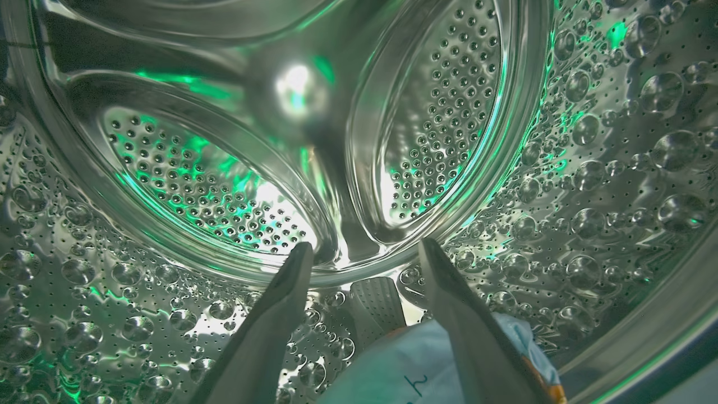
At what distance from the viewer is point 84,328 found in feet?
0.707

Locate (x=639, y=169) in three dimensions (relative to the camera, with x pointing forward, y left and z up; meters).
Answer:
(0.185, -0.198, 0.031)

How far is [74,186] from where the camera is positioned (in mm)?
265

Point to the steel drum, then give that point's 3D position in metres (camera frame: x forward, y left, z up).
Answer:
(589, 169), at (0.220, -0.190, 0.036)

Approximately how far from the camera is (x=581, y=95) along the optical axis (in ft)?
0.733

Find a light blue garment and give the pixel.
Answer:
(415, 370)

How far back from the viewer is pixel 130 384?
215 millimetres

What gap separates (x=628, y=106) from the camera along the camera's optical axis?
190mm

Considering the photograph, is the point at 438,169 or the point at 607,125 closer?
the point at 607,125

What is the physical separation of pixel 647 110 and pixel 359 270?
0.316 meters

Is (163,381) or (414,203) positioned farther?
(414,203)

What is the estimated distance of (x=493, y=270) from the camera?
0.901 feet

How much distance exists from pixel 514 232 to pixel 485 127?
118 millimetres

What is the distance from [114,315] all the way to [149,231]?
0.100 meters

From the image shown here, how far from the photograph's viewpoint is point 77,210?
0.259 meters

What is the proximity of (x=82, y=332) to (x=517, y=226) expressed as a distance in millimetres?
397

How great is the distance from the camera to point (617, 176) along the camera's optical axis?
199 mm

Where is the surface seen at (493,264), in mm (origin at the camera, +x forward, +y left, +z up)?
(278, -138, -52)

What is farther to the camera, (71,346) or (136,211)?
(136,211)
